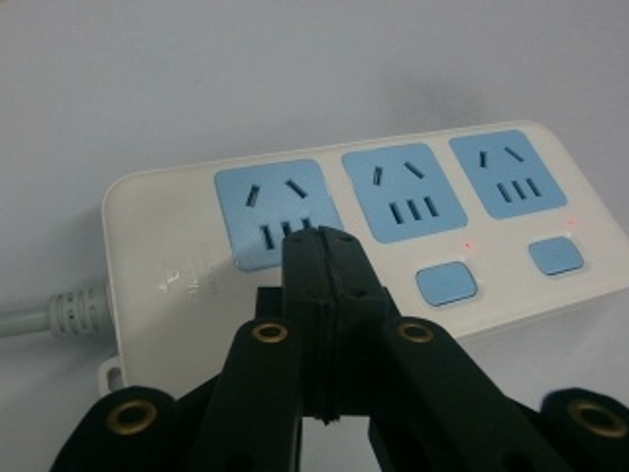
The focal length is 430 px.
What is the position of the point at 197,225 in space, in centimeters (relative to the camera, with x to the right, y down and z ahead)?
(-3.3, -0.3, 11.9)

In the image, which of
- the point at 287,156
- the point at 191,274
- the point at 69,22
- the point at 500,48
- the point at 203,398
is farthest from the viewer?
the point at 500,48

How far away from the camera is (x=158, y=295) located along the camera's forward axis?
108mm

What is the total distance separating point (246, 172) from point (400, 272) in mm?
55

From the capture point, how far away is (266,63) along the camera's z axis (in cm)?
19.9

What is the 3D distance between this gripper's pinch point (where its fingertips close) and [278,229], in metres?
0.017

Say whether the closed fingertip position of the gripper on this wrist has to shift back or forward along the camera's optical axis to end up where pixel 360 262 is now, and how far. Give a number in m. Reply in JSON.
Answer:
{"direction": "back", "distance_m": 0.025}

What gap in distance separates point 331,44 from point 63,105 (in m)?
0.128

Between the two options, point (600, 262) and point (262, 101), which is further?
point (262, 101)

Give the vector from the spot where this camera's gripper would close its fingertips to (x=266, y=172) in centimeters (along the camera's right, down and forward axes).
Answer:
(-1.5, -2.7, 1.8)

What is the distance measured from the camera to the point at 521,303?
0.133m

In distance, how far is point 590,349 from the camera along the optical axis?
16.7 centimetres

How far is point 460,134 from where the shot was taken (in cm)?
16.0

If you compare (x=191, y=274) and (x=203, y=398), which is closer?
(x=203, y=398)

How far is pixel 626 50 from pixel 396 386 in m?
0.297

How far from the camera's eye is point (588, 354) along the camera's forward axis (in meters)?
0.166

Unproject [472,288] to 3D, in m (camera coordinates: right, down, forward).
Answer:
(0.046, 0.015, 0.131)

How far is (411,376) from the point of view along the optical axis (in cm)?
6.3

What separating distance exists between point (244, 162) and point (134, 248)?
0.043 metres

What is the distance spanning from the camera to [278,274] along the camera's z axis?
118mm

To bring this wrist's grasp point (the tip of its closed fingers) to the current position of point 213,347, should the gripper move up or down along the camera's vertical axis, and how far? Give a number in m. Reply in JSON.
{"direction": "down", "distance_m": 0.021}

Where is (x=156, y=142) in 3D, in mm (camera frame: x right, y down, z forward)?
(-63, -37, 165)

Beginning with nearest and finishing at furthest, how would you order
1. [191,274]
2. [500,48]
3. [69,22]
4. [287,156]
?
1. [191,274]
2. [287,156]
3. [69,22]
4. [500,48]

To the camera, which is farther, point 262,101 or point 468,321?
point 262,101

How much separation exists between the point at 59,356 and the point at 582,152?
0.789 feet

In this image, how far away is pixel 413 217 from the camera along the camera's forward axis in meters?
0.137

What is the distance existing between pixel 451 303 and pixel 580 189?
0.245 ft
